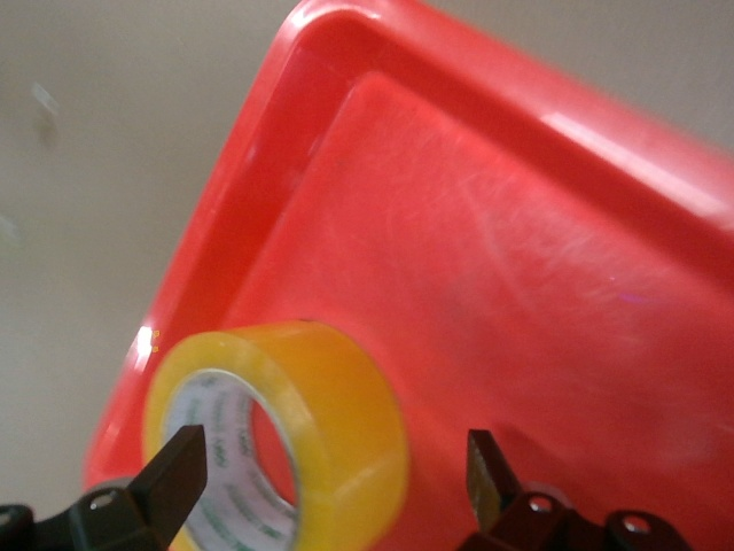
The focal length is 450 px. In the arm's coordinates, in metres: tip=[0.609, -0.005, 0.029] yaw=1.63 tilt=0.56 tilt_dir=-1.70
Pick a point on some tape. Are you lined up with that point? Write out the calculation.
Tape: at (329, 404)
Spot straight below the gripper: (340, 439)
Offset right in the image ≈ -0.003 m
Offset up in the image ≈ 0.013 m
Image right, in the arm's axes = (cos(yaw), sin(yaw)) = (cos(1.63), sin(1.63)) = (-0.059, 0.998)
Image up, in the arm's axes = (-sin(yaw), cos(yaw)) = (-0.998, -0.059)
Move = offset right × image right + offset up × image up = -0.003 × (-0.059, 0.998) + 0.013 × (-0.998, -0.059) = (-0.013, -0.004) m
Target = tip + move = (0.609, -0.005) + (-0.013, -0.004) = (0.596, -0.009) m
Distance to move = √((-0.013)² + (-0.004)²) = 0.014 m
Lined up (within 0.02 m)? 0.014 < 0.02, so yes
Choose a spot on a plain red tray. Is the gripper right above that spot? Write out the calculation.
Plain red tray: at (521, 241)
Spot straight below the gripper: (340, 439)
Offset right in the image ≈ 0.057 m
Offset up in the image ≈ 0.072 m
Image right, in the arm's axes = (cos(yaw), sin(yaw)) = (cos(1.63), sin(1.63)) = (-0.059, 0.998)
Image up, in the arm's axes = (-sin(yaw), cos(yaw)) = (-0.998, -0.059)
Move = offset right × image right + offset up × image up = 0.057 × (-0.059, 0.998) + 0.072 × (-0.998, -0.059) = (-0.075, 0.053) m
Target = tip + move = (0.609, -0.005) + (-0.075, 0.053) = (0.534, 0.048) m
Distance to move = √((-0.075)² + 0.053²) = 0.092 m
Lined up (within 0.02 m)? 0.092 ≥ 0.02, so no
